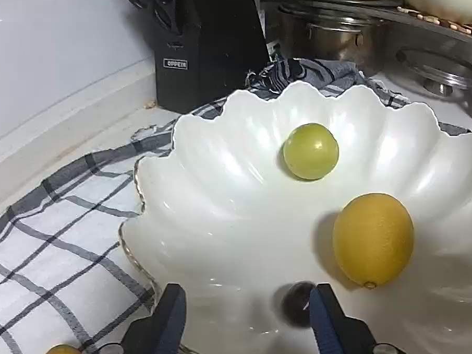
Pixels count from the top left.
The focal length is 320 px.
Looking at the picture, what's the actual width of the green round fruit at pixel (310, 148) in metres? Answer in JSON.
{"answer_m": 0.05}
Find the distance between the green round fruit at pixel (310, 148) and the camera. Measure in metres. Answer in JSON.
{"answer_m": 0.26}
